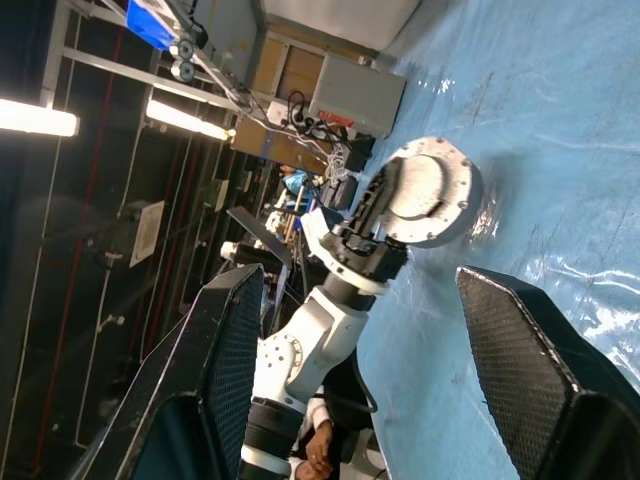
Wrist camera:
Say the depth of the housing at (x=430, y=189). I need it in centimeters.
32.2
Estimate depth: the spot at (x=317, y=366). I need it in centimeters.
36.2
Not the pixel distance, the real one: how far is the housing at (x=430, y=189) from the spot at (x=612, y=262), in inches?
5.7
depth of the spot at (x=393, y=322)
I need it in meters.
0.476
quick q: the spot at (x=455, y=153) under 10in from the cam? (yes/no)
No.
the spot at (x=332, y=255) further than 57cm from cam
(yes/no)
No.
